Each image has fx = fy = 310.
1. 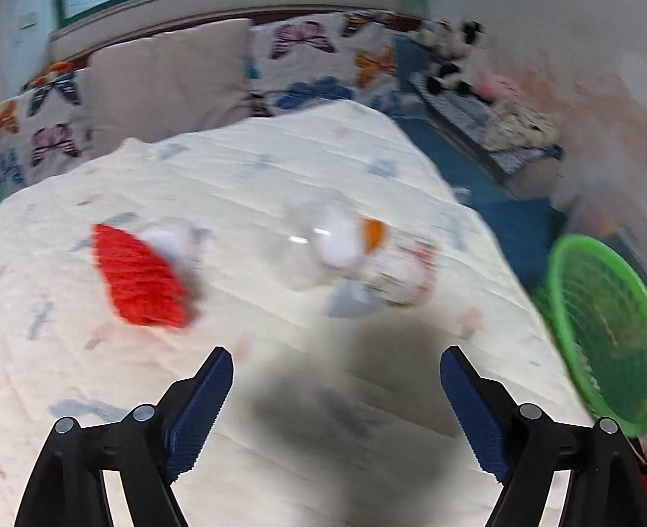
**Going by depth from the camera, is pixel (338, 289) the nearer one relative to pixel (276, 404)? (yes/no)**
No

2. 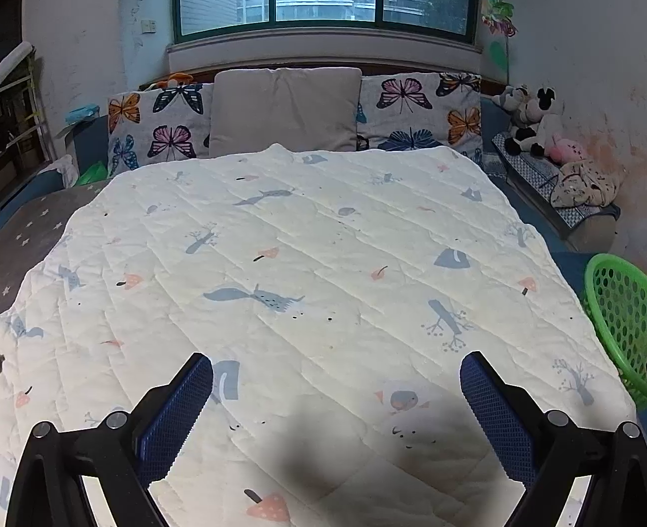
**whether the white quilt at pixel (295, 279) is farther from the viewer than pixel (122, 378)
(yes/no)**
Yes

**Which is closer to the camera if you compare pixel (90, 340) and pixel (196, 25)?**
pixel (90, 340)

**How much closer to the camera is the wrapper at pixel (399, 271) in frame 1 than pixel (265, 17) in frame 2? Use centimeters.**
132.1

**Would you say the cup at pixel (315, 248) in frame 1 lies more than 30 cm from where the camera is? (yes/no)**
No

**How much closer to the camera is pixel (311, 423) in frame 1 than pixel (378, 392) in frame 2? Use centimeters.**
4.5

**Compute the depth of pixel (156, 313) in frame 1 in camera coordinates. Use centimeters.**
18.7

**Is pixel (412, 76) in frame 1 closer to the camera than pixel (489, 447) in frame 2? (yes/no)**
No

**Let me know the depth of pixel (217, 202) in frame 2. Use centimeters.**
44.5

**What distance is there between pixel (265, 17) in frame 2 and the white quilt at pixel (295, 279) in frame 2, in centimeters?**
207.2

